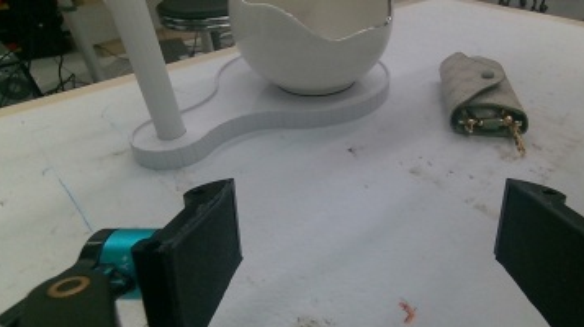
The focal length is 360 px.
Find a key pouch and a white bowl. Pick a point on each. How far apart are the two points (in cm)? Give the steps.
Key pouch: at (480, 97), depth ≈ 28.3 cm
White bowl: at (311, 44), depth ≈ 25.4 cm
Gap across the image ≈ 13.6 cm
Depth gap = 28.3 − 25.4 = 2.9 cm
Straight-line distance = √(gap across the image² + depth gap²) = √(13.6² + 2.9²) = 13.9 cm
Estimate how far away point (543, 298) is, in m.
0.087
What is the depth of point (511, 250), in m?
0.102
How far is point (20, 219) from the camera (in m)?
0.208
